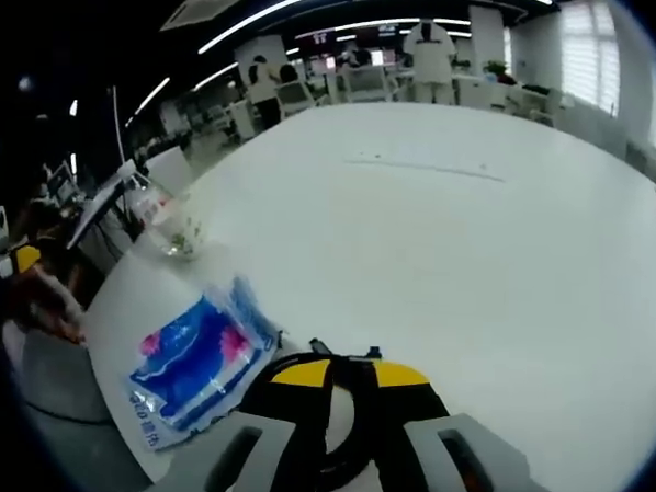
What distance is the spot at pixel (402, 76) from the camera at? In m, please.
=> approximately 2.247 m
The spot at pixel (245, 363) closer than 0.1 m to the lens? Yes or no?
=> no
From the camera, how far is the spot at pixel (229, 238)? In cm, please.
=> approximately 32.7 cm
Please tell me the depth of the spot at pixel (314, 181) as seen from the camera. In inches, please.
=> approximately 15.4 in
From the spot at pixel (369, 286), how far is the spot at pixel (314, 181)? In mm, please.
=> approximately 239 mm
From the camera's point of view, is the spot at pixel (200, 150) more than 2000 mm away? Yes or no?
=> yes
